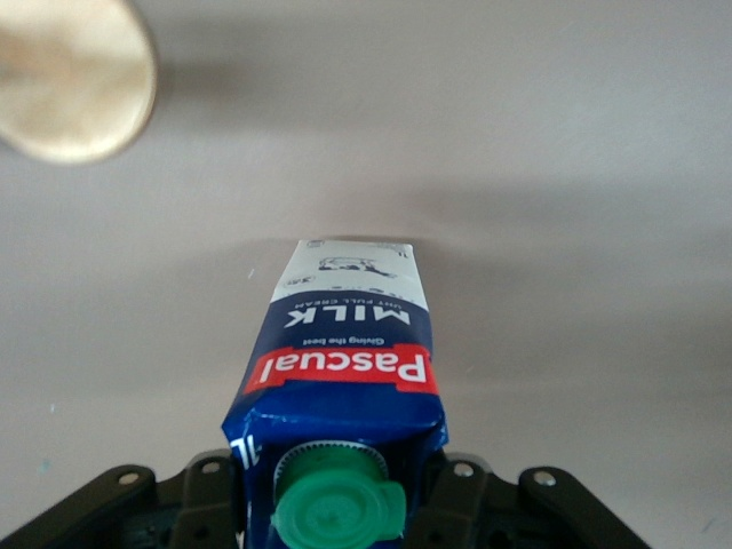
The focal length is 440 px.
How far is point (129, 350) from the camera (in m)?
0.36
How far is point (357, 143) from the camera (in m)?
0.33
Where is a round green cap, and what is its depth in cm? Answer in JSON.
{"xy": [336, 498], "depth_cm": 11.4}
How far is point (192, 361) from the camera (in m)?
0.36
